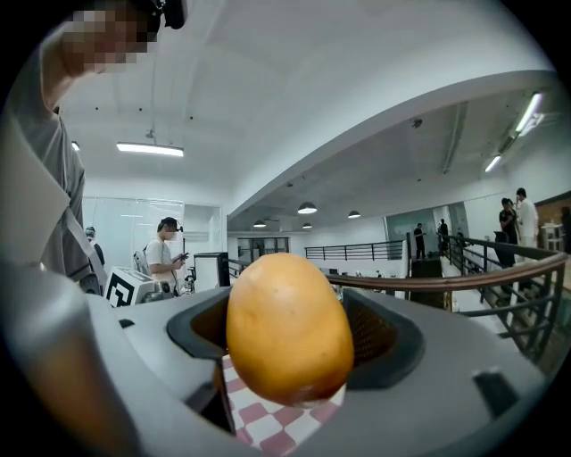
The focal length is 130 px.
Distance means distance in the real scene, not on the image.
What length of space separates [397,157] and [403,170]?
933 mm

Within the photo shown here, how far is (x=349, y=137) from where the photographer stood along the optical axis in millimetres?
958

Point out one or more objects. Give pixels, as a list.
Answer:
- food (288, 328)

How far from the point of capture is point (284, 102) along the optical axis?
1563 millimetres

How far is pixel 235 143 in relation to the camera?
2782 mm

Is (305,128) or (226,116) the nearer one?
(305,128)

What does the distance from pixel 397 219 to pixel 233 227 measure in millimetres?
7388

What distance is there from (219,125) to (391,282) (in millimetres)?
3572

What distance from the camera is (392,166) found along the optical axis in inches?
137.68

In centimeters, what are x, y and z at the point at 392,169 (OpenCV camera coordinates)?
(341.2, -189.7, 365.3)

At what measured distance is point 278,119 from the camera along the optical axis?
1.679m

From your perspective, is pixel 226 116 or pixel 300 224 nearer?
pixel 226 116

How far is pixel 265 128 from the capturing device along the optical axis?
1.963 metres

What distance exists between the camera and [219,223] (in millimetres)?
3162

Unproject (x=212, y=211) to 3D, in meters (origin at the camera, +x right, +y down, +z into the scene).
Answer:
(-2.035, -0.397, 3.276)

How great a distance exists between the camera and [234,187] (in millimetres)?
3083

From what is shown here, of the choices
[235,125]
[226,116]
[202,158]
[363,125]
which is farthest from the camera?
[202,158]

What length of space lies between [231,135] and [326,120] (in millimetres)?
2433
